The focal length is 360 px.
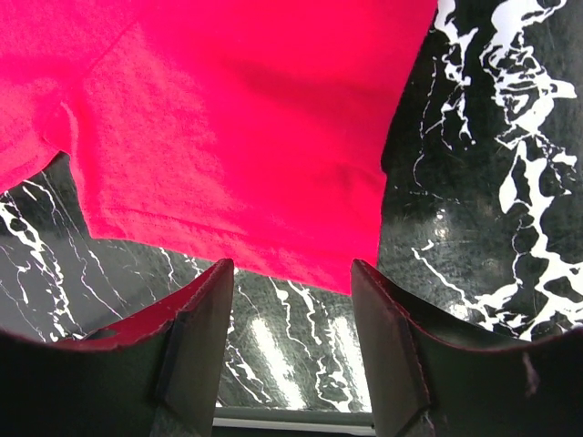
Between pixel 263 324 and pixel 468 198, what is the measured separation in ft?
0.46

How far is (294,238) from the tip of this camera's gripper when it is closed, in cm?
3.9

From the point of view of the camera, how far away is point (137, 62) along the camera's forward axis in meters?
0.17

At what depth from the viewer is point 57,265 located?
25.6 cm

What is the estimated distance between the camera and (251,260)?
0.657 ft

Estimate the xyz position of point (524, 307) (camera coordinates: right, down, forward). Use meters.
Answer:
(0.110, 0.041, 0.169)

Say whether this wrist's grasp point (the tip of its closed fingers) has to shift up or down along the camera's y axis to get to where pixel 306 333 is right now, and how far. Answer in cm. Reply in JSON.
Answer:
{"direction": "down", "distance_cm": 4.9}

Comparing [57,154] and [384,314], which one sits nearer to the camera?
[384,314]

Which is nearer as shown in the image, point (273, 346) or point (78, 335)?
point (273, 346)

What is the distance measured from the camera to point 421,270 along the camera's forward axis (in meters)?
0.18

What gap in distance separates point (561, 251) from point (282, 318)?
14.6cm

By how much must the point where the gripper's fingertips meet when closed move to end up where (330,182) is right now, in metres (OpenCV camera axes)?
(0.018, -0.038, 0.018)

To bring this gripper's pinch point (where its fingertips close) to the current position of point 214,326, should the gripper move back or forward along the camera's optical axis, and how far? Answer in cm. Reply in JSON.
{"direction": "back", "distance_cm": 3.4}

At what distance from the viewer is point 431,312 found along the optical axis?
9.0 centimetres

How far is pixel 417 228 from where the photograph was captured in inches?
6.55

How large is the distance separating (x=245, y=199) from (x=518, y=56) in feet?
0.42

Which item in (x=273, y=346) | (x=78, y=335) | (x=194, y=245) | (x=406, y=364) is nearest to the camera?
(x=406, y=364)

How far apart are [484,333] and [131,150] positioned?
18.3 cm

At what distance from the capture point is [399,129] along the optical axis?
0.487ft

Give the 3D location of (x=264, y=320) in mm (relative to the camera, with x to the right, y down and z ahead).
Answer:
(-19, 61, 222)

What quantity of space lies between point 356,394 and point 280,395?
0.06 metres

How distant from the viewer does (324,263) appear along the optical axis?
0.614ft

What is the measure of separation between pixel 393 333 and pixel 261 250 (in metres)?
0.12

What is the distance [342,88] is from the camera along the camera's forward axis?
5.77 inches

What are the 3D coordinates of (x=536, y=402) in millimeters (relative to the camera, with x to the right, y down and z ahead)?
(28, 21, 42)

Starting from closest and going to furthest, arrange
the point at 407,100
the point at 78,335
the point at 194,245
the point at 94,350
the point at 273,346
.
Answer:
the point at 94,350 < the point at 407,100 < the point at 194,245 < the point at 273,346 < the point at 78,335
